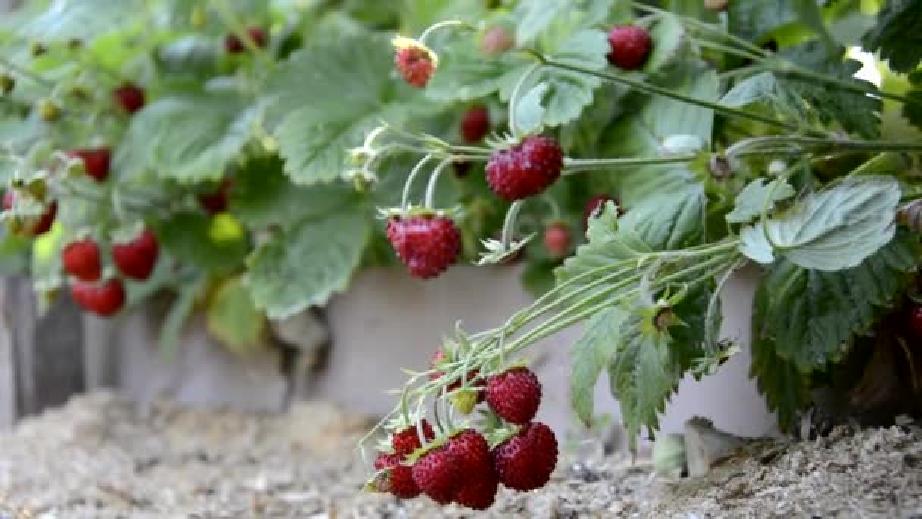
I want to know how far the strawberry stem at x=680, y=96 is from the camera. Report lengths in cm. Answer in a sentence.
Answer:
Measured from the camera, the strawberry stem at x=680, y=96 is 40 cm away.
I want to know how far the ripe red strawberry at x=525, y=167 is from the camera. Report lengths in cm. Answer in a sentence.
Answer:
Measured from the camera, the ripe red strawberry at x=525, y=167 is 38 cm away.
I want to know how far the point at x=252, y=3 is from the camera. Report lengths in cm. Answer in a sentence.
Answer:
Measured from the camera, the point at x=252, y=3 is 62 cm away.
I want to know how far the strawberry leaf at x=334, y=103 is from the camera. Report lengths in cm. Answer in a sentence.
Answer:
Measured from the camera, the strawberry leaf at x=334, y=103 is 51 cm away.
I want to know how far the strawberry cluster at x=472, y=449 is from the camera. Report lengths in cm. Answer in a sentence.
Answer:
Measured from the camera, the strawberry cluster at x=472, y=449 is 37 cm away.
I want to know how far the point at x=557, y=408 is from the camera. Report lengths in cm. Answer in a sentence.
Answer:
Measured from the camera, the point at x=557, y=408 is 53 cm away.
